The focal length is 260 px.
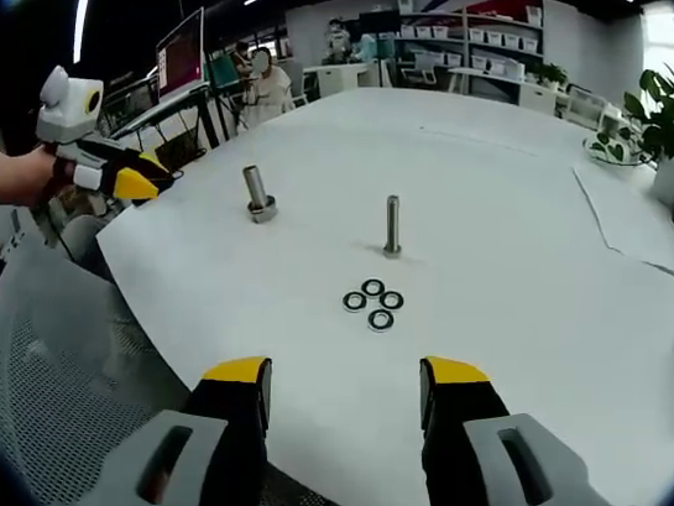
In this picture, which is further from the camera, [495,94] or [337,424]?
[495,94]

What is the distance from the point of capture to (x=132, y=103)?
8.388 feet

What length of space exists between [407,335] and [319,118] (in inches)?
25.71

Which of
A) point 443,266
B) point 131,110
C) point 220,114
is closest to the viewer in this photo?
point 443,266

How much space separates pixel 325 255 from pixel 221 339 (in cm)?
12.5

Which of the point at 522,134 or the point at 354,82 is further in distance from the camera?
the point at 354,82

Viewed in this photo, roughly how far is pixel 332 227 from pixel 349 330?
0.425ft

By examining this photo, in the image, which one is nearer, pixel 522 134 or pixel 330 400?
pixel 330 400

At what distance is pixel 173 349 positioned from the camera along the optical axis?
0.189 metres

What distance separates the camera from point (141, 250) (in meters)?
0.312

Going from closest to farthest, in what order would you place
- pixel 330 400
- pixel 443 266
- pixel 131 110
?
1. pixel 330 400
2. pixel 443 266
3. pixel 131 110

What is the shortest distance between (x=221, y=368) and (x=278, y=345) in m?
0.098

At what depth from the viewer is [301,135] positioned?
21.89 inches

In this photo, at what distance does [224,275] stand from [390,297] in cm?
16.5

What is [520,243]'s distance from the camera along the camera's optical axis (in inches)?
8.97

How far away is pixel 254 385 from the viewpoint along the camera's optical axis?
0.084 meters

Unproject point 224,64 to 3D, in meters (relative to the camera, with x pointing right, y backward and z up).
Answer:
(-0.902, -1.554, 1.506)

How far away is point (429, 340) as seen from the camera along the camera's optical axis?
0.174 meters

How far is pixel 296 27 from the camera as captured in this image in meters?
3.830

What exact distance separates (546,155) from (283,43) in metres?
5.802

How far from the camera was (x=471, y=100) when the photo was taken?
0.733m

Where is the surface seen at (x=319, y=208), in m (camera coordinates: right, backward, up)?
(-0.021, -0.316, 0.054)

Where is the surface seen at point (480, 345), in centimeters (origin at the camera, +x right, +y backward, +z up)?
(10.5, -16.3, -6.8)
